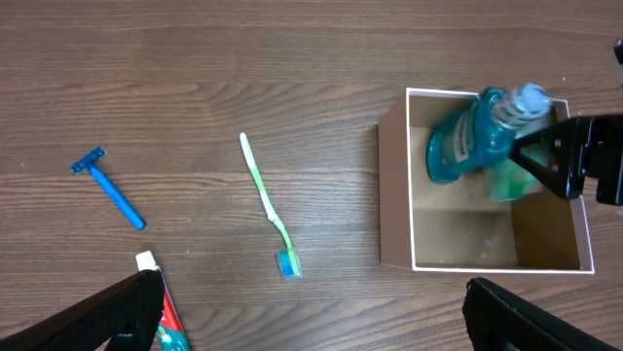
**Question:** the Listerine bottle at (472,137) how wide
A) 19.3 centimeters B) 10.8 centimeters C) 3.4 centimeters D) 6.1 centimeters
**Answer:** D

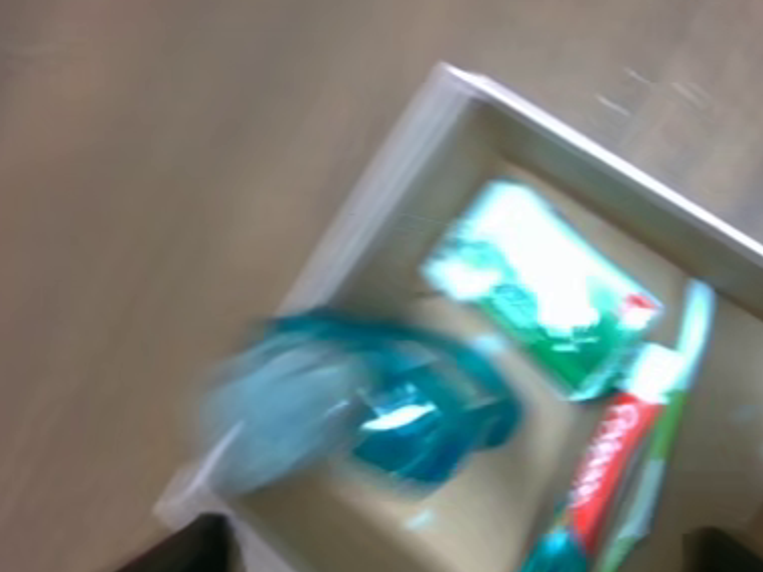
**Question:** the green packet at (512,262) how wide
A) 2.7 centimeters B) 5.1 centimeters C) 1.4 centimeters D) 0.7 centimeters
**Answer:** B

